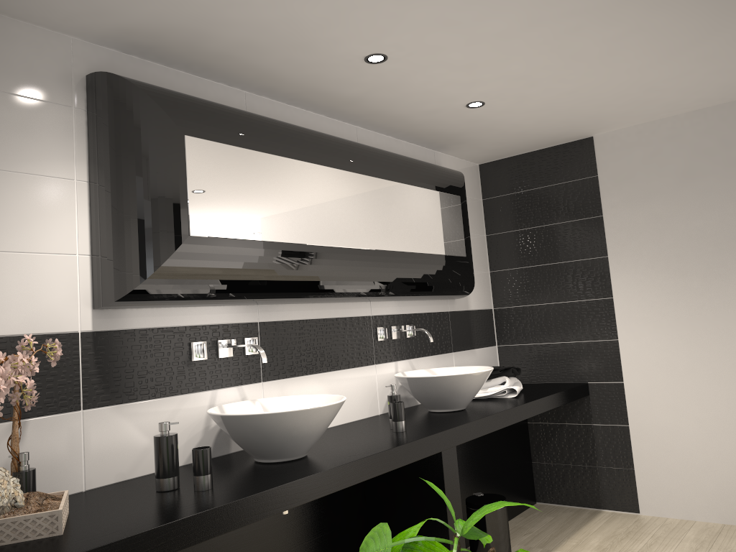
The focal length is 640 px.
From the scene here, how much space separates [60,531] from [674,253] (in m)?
3.70

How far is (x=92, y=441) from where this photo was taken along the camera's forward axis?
228 centimetres

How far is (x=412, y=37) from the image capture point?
105 inches

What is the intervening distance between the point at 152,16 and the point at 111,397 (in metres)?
1.41

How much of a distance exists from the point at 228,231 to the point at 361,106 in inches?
49.0

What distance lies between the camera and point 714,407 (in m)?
3.88

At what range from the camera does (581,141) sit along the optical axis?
4453 millimetres

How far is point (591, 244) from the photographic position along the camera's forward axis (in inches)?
172

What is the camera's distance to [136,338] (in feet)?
8.12

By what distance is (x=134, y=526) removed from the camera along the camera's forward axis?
1750mm

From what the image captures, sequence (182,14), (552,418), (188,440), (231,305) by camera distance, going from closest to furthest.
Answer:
1. (182,14)
2. (188,440)
3. (231,305)
4. (552,418)

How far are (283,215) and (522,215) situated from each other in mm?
2411

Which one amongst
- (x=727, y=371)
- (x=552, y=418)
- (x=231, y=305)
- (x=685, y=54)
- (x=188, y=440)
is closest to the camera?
(x=188, y=440)

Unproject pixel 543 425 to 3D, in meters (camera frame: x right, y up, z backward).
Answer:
(1.25, -1.21, -4.54)

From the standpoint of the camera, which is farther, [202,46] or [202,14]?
[202,46]

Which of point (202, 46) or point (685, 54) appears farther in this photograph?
point (685, 54)

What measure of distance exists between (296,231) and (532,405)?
1761 mm

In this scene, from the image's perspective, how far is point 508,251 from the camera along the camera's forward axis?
15.6ft

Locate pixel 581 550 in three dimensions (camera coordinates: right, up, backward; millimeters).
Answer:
(1201, -1662, -3579)

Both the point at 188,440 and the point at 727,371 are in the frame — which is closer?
the point at 188,440

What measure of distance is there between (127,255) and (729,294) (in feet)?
11.3

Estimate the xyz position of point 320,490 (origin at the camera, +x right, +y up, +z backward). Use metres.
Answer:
(-0.17, -0.82, -2.22)

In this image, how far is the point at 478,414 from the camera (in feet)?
10.8
